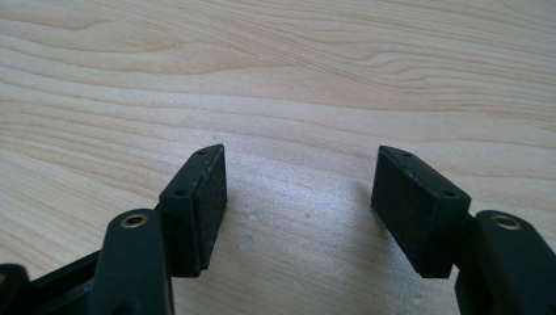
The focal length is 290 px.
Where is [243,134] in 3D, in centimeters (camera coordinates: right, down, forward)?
(-1.5, -1.0, 12.3)

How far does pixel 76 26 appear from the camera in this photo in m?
0.155

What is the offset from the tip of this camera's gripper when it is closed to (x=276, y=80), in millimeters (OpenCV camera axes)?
(-10, -43, 25)

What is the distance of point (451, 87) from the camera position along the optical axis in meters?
0.136

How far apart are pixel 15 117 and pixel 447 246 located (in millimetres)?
172

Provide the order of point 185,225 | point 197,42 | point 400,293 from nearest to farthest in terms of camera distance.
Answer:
1. point 185,225
2. point 400,293
3. point 197,42

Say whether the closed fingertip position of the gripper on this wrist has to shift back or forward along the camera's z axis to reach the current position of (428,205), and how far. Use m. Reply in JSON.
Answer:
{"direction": "back", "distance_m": 0.045}

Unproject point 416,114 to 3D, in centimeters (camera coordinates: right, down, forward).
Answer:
(6.3, -1.9, 12.8)

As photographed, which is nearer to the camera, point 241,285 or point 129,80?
point 241,285

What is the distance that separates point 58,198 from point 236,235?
0.071 metres

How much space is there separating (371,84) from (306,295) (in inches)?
3.86

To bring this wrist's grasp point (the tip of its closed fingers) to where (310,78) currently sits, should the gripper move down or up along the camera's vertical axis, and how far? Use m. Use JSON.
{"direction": "up", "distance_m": 0.045}

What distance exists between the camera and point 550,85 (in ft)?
0.451

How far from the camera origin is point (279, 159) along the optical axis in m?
0.117

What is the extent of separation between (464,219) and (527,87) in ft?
0.380

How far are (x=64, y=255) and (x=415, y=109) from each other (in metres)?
0.151

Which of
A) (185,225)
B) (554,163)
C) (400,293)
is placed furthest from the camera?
(554,163)

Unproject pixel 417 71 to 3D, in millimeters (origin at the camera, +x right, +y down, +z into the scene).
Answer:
(70, -43, 141)

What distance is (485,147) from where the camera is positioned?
0.396 feet

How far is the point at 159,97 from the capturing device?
5.18 inches

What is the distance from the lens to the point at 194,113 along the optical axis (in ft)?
0.419

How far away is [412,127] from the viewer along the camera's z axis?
4.92 inches

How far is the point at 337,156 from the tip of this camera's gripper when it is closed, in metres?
0.018

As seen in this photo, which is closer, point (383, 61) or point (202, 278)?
point (202, 278)

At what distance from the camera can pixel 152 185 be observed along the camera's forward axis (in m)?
0.111

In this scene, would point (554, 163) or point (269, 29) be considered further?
point (269, 29)

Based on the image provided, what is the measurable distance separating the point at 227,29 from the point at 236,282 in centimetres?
12.7
